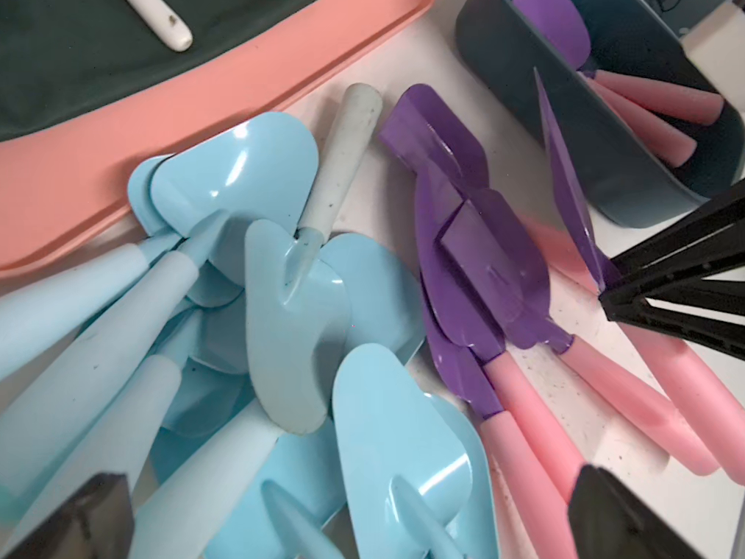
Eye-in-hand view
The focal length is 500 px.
<question>Would the gripper have to move left or right to meet the dark blue oblong storage box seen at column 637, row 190?</question>
<answer>right</answer>
